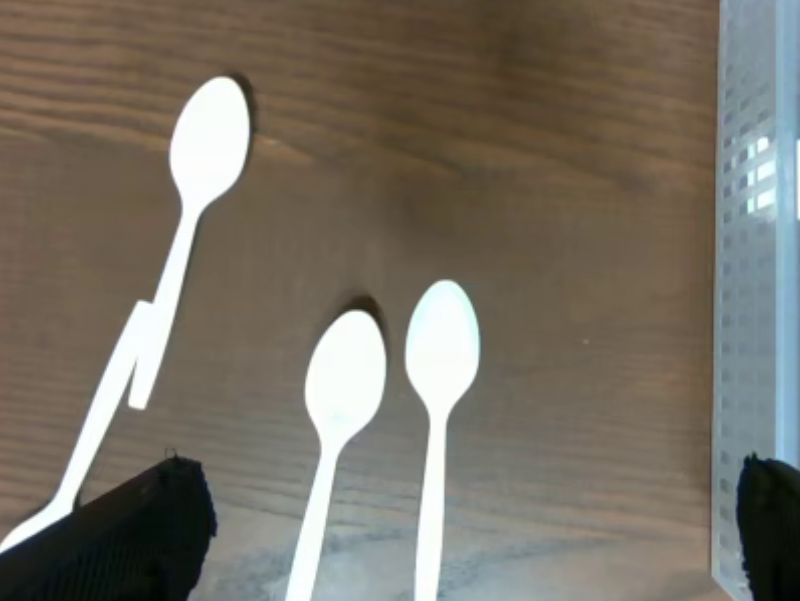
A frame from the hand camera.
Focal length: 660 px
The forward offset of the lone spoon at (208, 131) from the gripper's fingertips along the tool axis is 10.0 inches.
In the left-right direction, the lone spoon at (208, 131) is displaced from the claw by 5.1 inches to the left.
